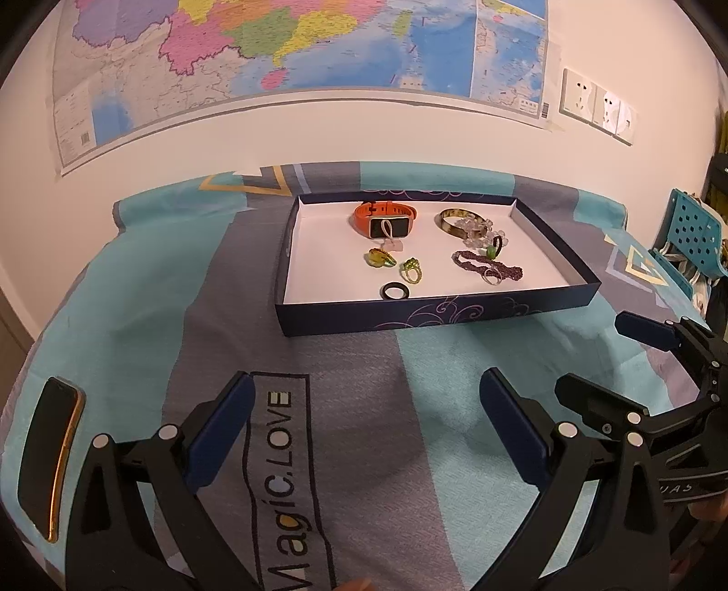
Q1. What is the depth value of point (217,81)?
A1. 262 mm

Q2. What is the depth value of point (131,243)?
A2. 293 mm

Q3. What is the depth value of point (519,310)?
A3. 208 mm

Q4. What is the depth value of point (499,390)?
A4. 91 mm

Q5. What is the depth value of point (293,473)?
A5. 124 mm

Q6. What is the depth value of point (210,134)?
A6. 314 mm

